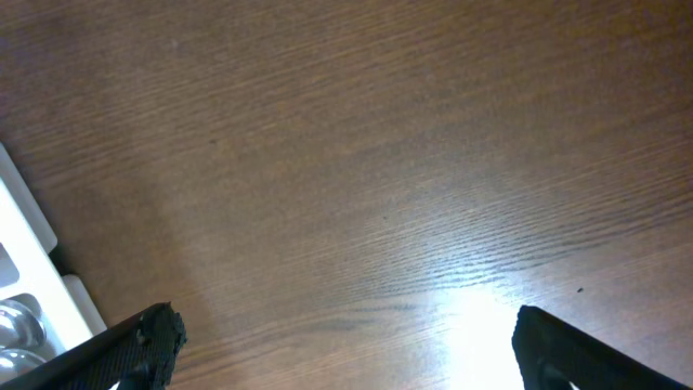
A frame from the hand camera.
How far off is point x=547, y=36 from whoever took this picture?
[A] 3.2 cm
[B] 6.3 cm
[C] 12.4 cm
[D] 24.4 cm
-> [D] 24.4 cm
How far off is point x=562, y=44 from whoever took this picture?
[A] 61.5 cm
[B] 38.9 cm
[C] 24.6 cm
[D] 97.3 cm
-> [C] 24.6 cm
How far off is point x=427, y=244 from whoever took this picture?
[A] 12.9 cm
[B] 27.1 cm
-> [B] 27.1 cm
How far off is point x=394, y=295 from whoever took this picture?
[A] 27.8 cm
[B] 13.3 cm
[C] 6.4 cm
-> [A] 27.8 cm
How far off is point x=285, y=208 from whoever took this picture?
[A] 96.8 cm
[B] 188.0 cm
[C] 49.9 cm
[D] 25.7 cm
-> [D] 25.7 cm
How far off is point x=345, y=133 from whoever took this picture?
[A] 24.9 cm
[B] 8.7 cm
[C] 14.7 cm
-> [A] 24.9 cm
